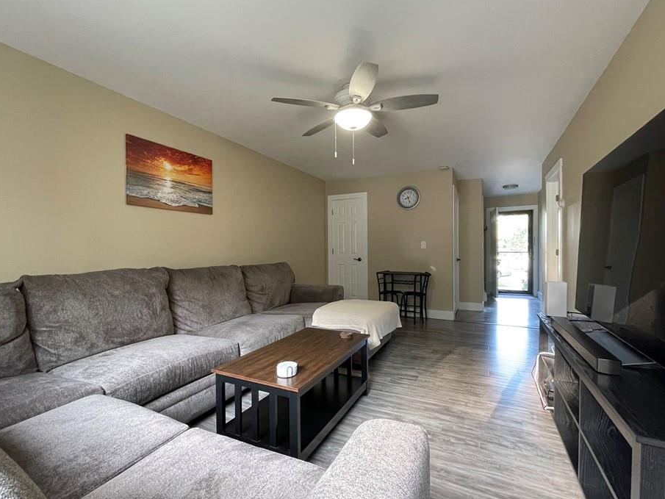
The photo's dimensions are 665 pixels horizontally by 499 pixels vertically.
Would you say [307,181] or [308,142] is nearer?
[308,142]

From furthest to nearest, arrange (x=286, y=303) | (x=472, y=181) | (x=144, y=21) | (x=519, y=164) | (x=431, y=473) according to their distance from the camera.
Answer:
(x=472, y=181), (x=519, y=164), (x=286, y=303), (x=144, y=21), (x=431, y=473)

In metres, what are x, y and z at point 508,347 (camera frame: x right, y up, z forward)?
(1.92, -1.08, 3.19)

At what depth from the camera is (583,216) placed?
6.13 feet

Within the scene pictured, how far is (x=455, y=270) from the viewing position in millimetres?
4920

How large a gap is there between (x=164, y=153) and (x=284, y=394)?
247cm

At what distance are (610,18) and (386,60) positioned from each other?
1218 millimetres

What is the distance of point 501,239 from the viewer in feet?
23.5

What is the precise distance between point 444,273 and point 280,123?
10.8 feet

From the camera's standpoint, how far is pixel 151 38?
1.83 meters

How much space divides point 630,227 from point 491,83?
1530 mm

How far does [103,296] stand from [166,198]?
1133 mm

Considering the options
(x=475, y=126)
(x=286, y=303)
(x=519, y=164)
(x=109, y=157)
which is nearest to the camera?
(x=109, y=157)

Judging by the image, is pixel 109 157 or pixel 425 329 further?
pixel 425 329

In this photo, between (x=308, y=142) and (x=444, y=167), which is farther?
(x=444, y=167)

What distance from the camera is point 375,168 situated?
4.70 m

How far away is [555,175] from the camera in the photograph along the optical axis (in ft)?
11.1

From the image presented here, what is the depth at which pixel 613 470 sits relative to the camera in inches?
40.0

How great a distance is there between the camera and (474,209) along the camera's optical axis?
542 centimetres

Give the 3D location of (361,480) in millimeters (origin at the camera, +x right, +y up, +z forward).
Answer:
(62, -492, 620)

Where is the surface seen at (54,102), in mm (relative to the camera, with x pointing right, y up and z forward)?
(-1910, 1007, 2089)

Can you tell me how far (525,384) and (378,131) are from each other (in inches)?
94.6

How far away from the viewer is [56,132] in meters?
2.10
